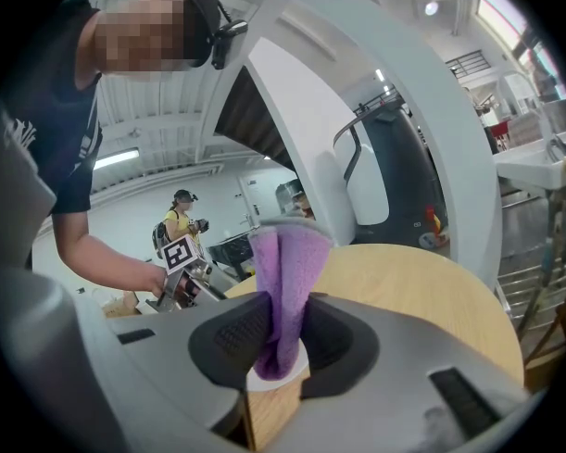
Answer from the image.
| the purple cloth located at [289, 265] camera depth | 9 centimetres. |
| point [270, 182] distance from viewpoint | 420 centimetres. |
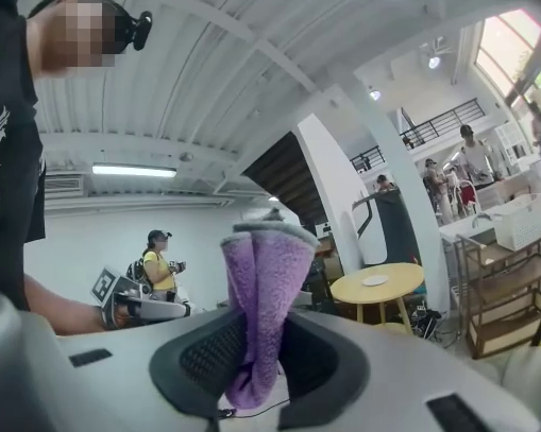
| the fuzzy purple cloth located at [268, 272] camera depth | 9 centimetres. |
| point [335, 123] distance from viewpoint | 551 centimetres. |
